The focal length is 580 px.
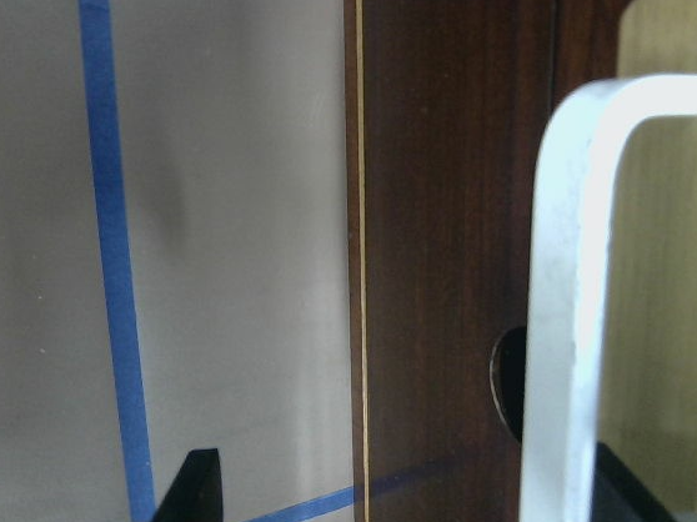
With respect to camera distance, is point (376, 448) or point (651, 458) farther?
point (376, 448)

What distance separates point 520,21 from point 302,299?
0.473ft

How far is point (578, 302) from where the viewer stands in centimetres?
10.6

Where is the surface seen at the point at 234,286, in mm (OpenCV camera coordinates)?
(-47, 11, 239)

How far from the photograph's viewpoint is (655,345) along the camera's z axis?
0.402 feet

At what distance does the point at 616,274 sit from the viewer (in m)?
0.128

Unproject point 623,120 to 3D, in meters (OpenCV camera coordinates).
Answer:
(0.049, -0.025, 0.102)

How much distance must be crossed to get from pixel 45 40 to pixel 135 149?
45mm

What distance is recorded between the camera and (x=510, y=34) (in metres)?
0.162

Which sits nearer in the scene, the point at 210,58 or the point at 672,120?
the point at 672,120

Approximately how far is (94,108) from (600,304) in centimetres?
17.7

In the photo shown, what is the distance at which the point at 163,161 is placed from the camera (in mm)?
217

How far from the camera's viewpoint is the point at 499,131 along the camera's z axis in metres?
0.172

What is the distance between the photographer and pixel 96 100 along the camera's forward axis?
0.202m

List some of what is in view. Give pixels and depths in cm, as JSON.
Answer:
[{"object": "pale metal handle", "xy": [576, 311], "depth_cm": 10.7}]

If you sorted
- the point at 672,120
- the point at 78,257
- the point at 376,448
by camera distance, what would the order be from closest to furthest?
the point at 672,120, the point at 78,257, the point at 376,448

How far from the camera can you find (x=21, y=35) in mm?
189

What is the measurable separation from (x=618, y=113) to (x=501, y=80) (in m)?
0.071
